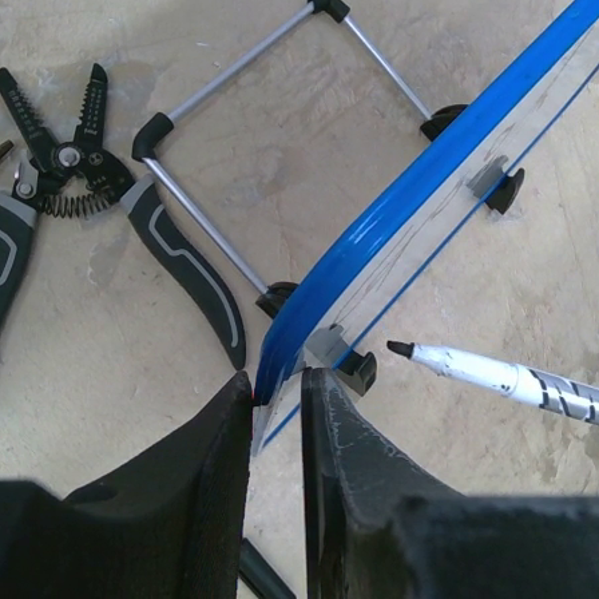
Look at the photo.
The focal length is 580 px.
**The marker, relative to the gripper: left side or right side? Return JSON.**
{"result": "right"}

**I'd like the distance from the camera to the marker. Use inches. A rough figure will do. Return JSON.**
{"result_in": 6}

